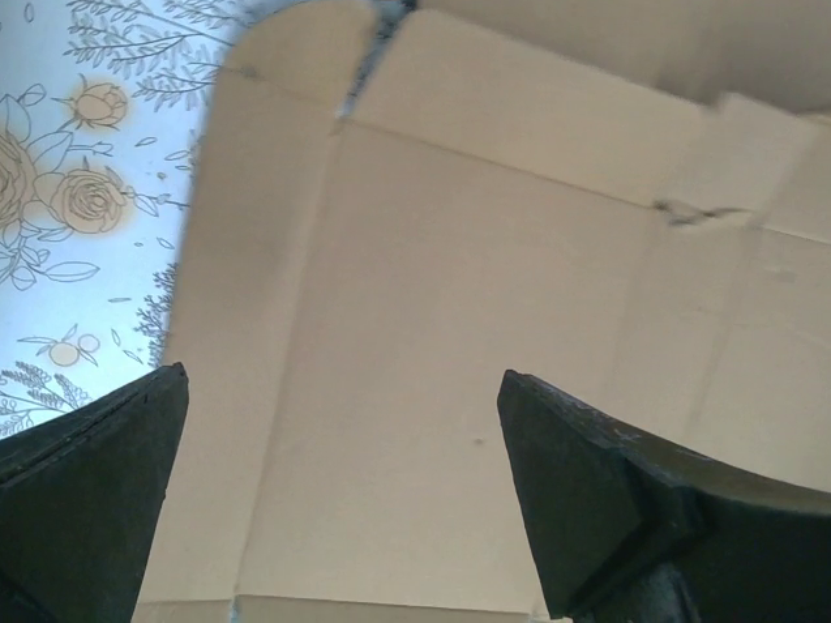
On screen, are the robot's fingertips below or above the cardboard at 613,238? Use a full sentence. In the photo, the robot's fingertips are below the cardboard at 613,238.
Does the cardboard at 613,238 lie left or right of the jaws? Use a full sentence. Horizontally, the cardboard at 613,238 is offset from the gripper to the right.
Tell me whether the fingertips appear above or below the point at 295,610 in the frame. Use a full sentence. In the frame, the fingertips are above the point at 295,610.
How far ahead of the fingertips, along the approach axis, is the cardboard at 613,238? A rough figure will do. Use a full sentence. The approach depth from the fingertips to the cardboard at 613,238 is about 154 mm.
